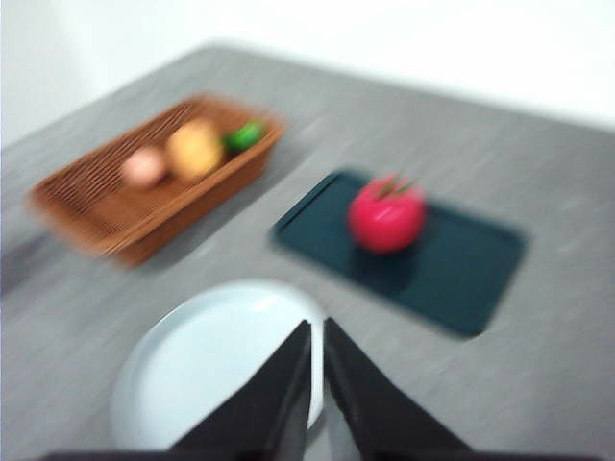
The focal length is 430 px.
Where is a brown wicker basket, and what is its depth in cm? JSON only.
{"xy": [106, 216], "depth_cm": 57.3}
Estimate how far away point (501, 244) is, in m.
0.49
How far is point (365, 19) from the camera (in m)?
0.77
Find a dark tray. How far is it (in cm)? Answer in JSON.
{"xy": [449, 278], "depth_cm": 46.0}
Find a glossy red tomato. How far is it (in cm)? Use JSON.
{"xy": [387, 211], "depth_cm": 44.8}
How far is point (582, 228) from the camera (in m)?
0.50
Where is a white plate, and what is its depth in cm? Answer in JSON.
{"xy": [204, 351], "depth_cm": 41.7}
